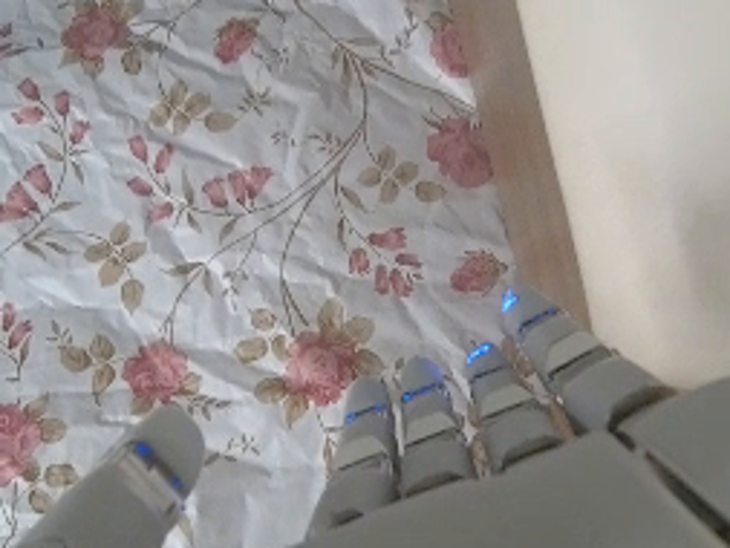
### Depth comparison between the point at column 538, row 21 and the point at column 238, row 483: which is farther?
The point at column 238, row 483.

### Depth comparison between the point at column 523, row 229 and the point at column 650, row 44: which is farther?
The point at column 523, row 229.

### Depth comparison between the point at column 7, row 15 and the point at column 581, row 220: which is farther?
The point at column 7, row 15.

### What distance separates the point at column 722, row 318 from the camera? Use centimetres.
20.2 cm.

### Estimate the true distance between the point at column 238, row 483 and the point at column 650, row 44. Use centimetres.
39.3 cm.

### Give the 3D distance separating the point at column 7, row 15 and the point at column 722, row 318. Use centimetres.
62.3 cm.

